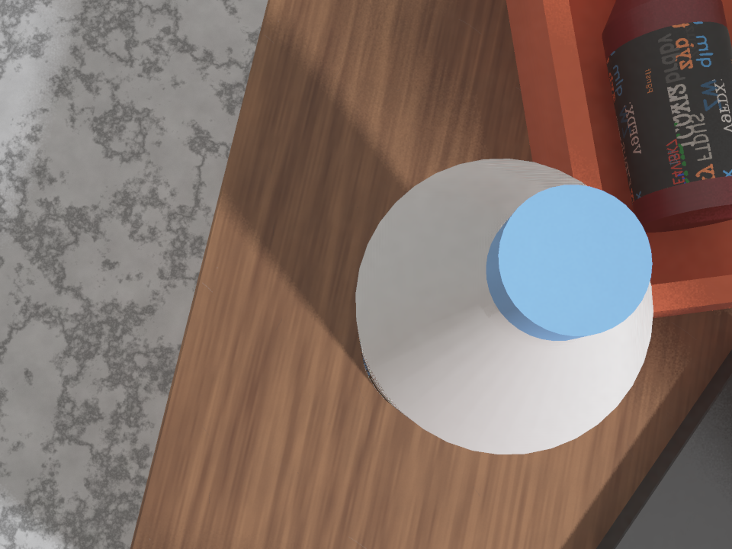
- the spot at pixel column 672, row 187 distance from lens: 16.1 inches
- the bottle at pixel column 505, row 306 distance from lens: 6.2 inches
- the spot at pixel column 605, row 120 distance from lens: 18.7 inches
- the spot at pixel column 627, row 234 distance from lens: 6.0 inches
- the spot at pixel column 557, row 12 distance from lens: 16.1 inches
- the spot at pixel column 110, row 426 distance from lens: 41.2 inches
- the bottle at pixel column 505, row 306 ↔ the spot at pixel column 110, row 426 distance: 38.8 inches
- the spot at pixel column 537, row 74 distance to camera: 17.3 inches
